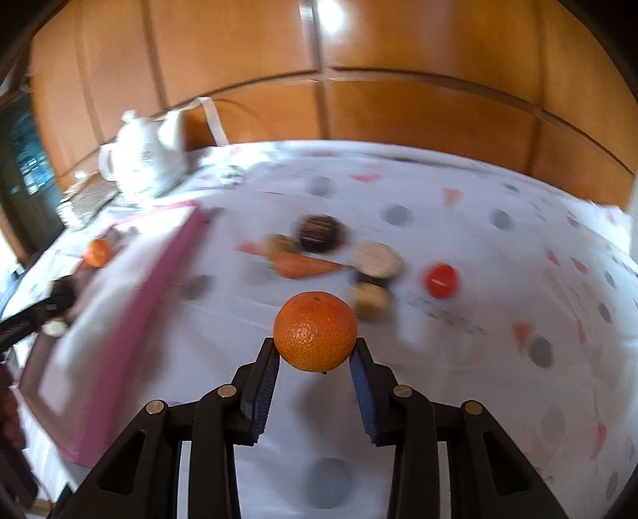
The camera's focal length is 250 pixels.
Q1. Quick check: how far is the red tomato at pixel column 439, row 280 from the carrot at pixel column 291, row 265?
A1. That's roughly 4.6 inches.

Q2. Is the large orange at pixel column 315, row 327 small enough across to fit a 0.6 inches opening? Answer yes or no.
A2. no

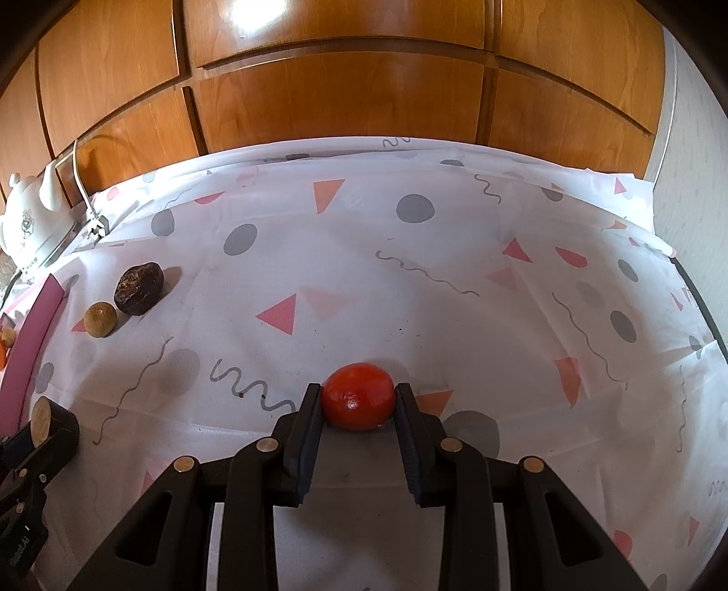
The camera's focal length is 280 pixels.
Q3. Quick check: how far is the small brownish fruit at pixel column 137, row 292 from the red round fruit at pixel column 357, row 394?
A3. That's roughly 6.3 inches.

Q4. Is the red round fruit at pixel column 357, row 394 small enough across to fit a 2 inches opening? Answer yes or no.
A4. yes

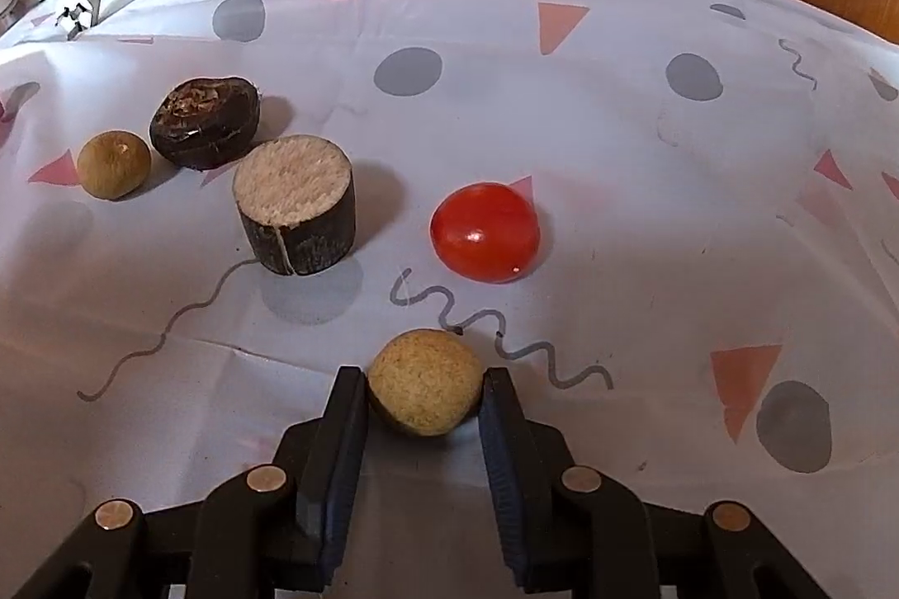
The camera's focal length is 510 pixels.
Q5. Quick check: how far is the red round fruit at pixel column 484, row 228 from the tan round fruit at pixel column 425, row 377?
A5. That's roughly 1.8 inches.

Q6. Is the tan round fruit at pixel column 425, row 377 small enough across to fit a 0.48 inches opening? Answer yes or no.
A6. no

